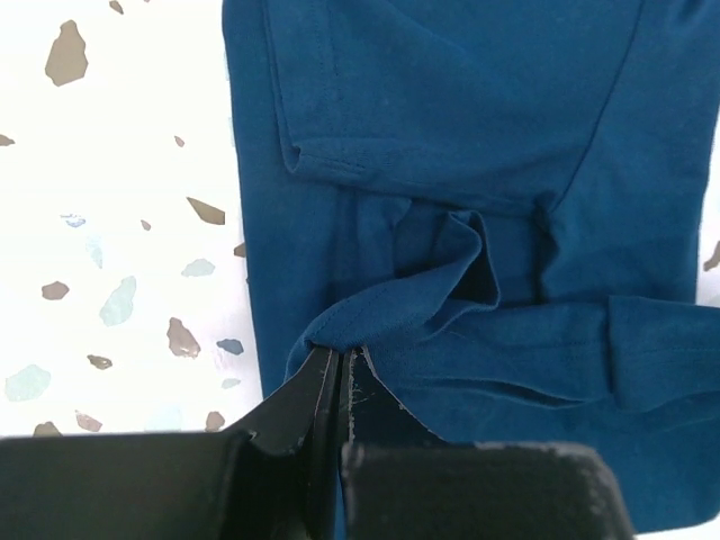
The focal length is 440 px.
Q1. Could you estimate how far the spot at pixel <186, 331> is from the camera, in m?
A1. Roughly 0.196 m from the viewpoint.

Q2. Estimate the camera's range to the spot at pixel <550, 150>. [m]
A2. It's about 0.197 m away.

Q3. Need depth of the spot at pixel <242, 37> from the camera. [m]
A3. About 0.178 m.

